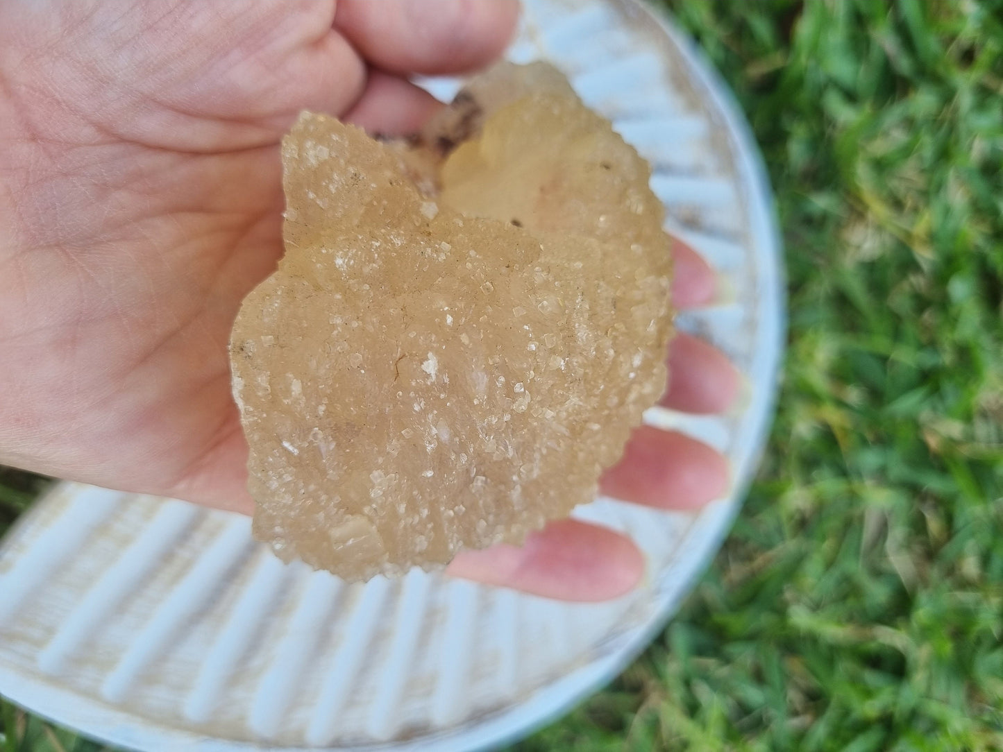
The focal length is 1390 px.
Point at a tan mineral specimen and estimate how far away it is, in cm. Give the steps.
Location: (451, 331)
Endpoints: (311, 563), (584, 106)
Size in pixels = sqrt((584 - 311)**2 + (563 - 106)**2) = 532 px
Actual size ~ 10.0 cm
Distance from the camera = focal length * actual size / size in pixels = 1390 * 10.0 / 532 = 26.1 cm
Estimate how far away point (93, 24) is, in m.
0.271
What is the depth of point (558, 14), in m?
0.344
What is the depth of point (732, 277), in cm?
34.2
